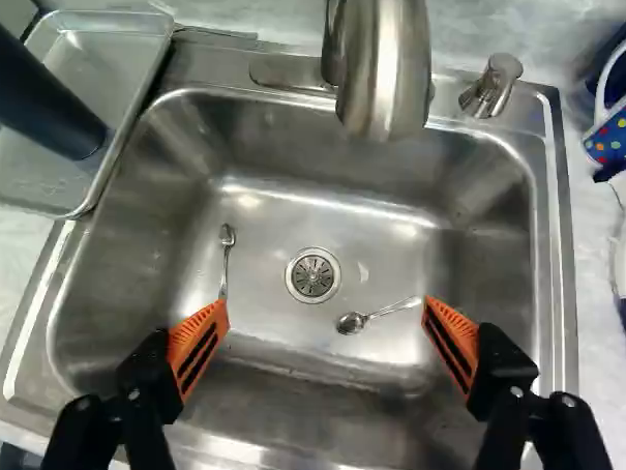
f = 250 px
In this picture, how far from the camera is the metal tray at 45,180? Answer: Estimated at 13.1 inches.
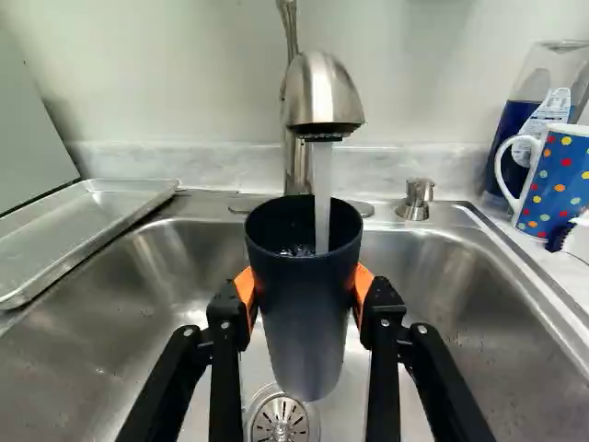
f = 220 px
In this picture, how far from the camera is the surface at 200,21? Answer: Estimated at 13.8 inches.
